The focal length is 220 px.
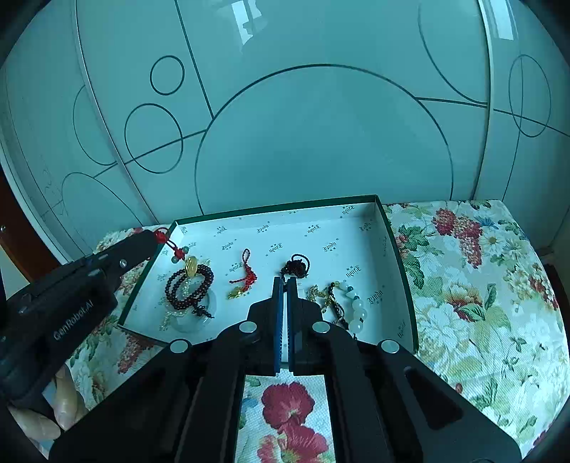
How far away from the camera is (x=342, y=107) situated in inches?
10.54

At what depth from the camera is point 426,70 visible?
0.199 m

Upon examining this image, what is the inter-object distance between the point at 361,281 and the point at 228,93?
1.023 feet

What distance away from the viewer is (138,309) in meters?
0.241

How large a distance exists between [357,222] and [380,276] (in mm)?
94

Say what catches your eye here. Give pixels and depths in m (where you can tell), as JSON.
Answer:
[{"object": "pale bead bracelet", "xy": [351, 303]}, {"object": "clear bangle", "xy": [188, 322]}, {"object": "dark red bead bracelet", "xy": [189, 286]}, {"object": "small red charm", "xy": [249, 277], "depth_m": 0.262}, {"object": "floral cloth", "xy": [481, 285]}, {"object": "yellow stone", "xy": [191, 266]}]

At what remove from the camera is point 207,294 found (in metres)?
0.253

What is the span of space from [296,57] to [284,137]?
12.6 cm

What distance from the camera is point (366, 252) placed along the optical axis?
0.835 ft

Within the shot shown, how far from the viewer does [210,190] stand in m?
0.398

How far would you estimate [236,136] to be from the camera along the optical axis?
0.320m

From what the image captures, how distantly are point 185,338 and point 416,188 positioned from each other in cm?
41.8

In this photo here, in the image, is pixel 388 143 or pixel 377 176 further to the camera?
pixel 377 176

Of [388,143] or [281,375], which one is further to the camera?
[388,143]

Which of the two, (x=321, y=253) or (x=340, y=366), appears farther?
(x=321, y=253)

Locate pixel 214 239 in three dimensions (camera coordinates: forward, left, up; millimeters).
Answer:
(340, 114, -15)

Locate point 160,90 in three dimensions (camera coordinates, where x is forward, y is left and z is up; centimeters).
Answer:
(26.6, 20.7, 23.2)

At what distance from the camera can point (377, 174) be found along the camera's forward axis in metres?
0.330
